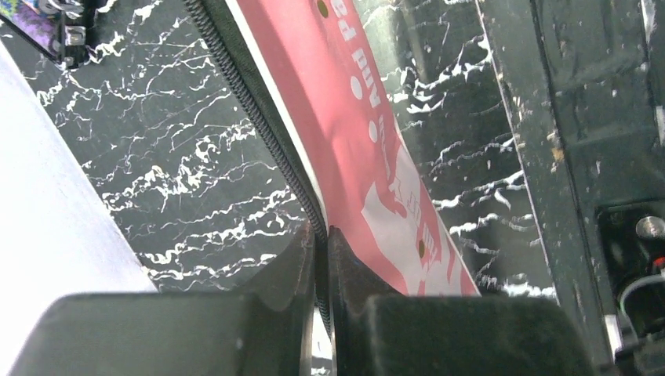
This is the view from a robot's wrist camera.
### distance camera the spot at pixel 442,16
The depth is 31.5 cm.

### How far away does the spot at pixel 143,190 sit from the point where this was shot?
About 64.6 cm.

### How much distance separates the camera from the spot at pixel 380,198?
Looks like 19.0 cm.

### depth from camera for the spot at pixel 227,93
Roughly 47.2 cm.

